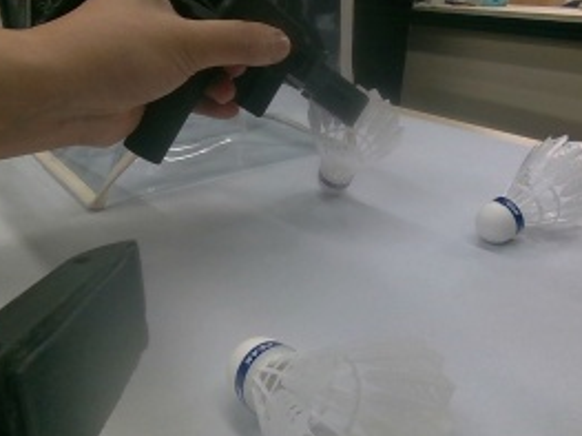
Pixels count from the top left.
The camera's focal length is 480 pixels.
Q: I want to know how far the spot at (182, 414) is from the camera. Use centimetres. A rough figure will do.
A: 18
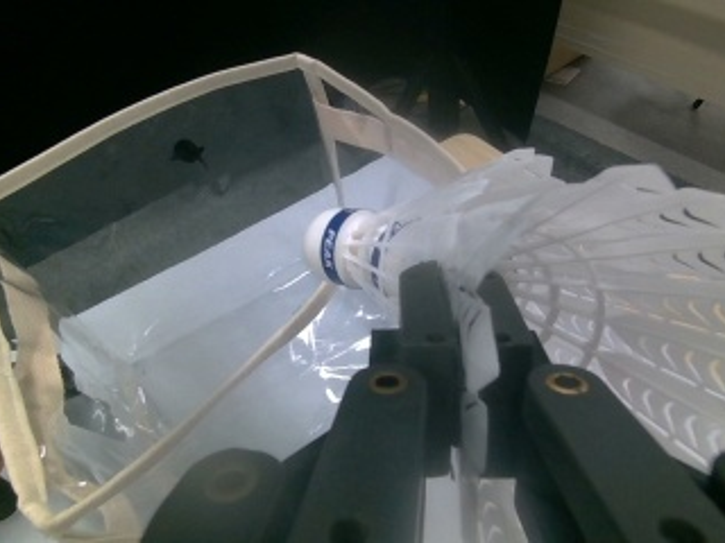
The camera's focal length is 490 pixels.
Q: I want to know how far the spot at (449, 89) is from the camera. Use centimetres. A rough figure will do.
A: 159
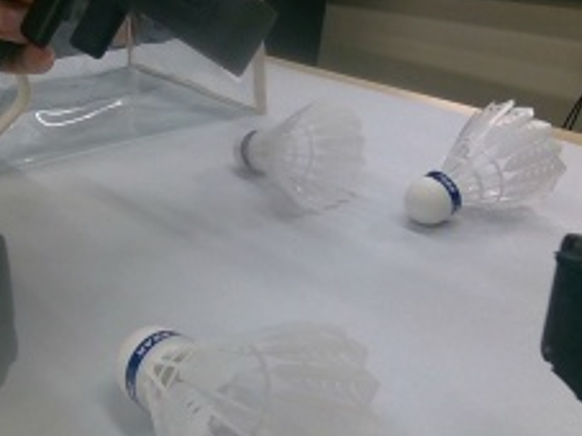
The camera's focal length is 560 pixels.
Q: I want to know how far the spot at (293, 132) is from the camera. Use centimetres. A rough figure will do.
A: 32
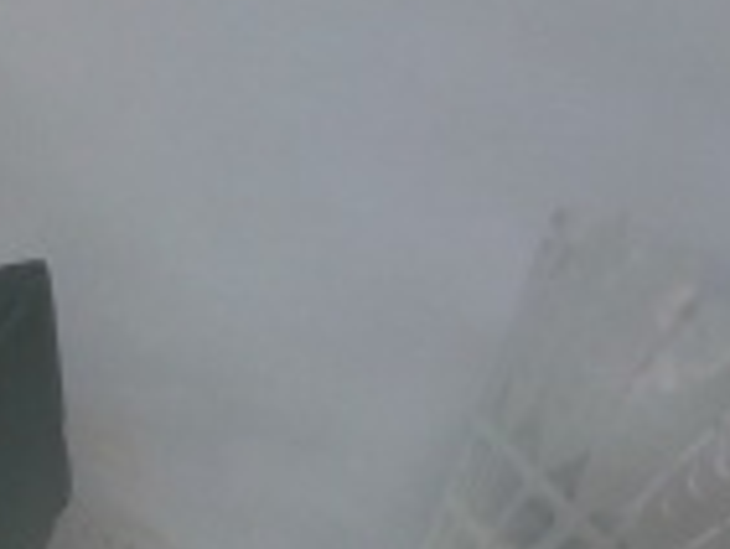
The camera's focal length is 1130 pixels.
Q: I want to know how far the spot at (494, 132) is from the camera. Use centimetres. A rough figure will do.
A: 23
